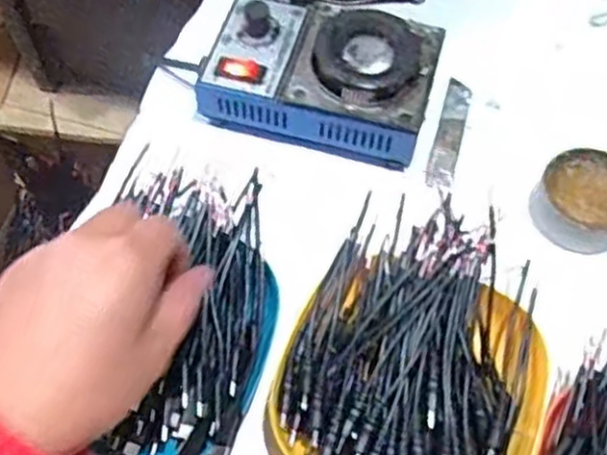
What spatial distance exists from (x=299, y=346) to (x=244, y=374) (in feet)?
0.110

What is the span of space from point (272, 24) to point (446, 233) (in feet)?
0.644

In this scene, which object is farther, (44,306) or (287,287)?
(287,287)

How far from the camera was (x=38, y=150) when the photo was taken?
0.833 metres

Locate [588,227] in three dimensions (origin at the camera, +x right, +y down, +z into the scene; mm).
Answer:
(176, 0, 462)

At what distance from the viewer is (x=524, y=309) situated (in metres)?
0.416

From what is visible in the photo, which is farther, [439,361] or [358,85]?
[358,85]

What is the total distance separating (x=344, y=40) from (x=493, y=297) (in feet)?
0.626

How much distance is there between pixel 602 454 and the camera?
366 mm

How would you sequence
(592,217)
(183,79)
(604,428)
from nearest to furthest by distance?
1. (604,428)
2. (592,217)
3. (183,79)

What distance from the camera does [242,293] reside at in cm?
41.7

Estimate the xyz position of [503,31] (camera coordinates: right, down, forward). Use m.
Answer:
(0.151, -0.148, 0.567)

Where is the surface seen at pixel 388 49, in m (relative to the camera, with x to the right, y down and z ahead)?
(0.055, -0.115, 0.483)

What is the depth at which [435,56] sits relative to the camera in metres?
0.496

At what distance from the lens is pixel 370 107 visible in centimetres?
47.9

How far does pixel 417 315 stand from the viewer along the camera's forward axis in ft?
1.332

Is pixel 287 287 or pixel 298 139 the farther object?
pixel 298 139

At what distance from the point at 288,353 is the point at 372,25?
222mm

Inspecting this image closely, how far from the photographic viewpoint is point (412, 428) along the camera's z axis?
14.89 inches

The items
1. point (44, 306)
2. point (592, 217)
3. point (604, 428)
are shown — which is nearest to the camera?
point (44, 306)

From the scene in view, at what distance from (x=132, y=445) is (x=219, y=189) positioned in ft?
0.503

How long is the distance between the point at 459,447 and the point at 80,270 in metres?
0.211

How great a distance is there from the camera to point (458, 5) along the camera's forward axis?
57.3cm
